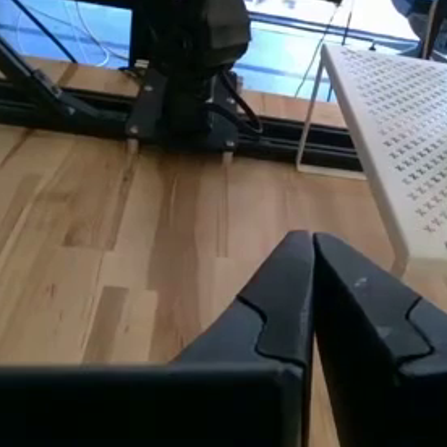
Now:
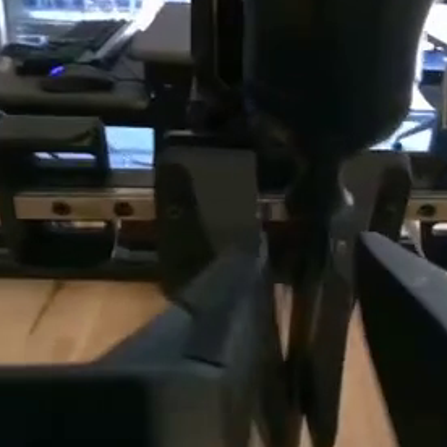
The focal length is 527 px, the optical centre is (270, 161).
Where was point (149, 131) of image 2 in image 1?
[128, 14]
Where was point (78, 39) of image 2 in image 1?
out of view
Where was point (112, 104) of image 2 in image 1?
out of view
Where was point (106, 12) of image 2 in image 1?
out of view
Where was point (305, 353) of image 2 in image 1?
moved
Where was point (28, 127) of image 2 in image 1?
moved
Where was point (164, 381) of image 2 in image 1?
on the gripper
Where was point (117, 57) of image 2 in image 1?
out of view
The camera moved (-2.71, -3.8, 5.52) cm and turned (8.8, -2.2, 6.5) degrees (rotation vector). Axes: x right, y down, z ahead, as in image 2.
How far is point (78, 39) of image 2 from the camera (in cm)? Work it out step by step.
Match in image 1: out of view, so can't triangulate
Depth by eye ≈ 108.6 cm
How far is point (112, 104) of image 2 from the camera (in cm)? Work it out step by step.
Match in image 1: out of view, so can't triangulate
Depth by eye ≈ 87.7 cm
